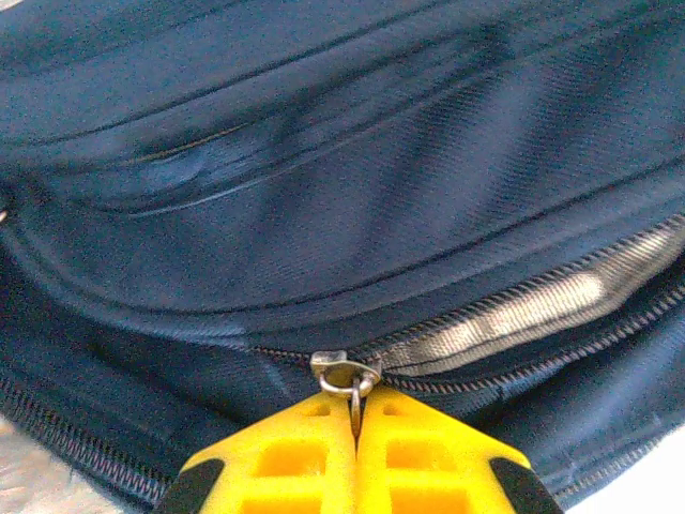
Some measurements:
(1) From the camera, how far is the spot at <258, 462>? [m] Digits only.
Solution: 0.064
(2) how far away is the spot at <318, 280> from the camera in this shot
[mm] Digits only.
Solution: 88
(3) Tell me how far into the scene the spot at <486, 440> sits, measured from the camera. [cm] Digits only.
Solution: 6.8
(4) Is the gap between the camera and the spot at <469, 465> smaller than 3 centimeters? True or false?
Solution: False
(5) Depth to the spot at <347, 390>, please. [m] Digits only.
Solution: 0.082
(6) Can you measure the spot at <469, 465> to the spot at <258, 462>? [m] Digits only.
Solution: 0.032
